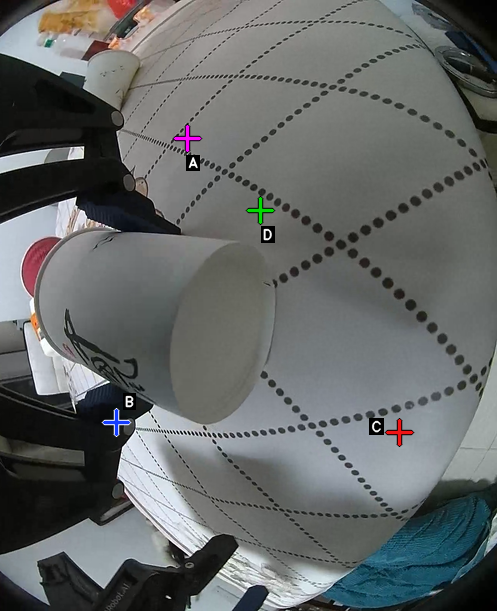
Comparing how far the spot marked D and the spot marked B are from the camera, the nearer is the spot marked B.
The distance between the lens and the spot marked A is 124mm.
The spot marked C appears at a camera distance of 62mm.
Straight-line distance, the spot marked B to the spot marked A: 162mm.
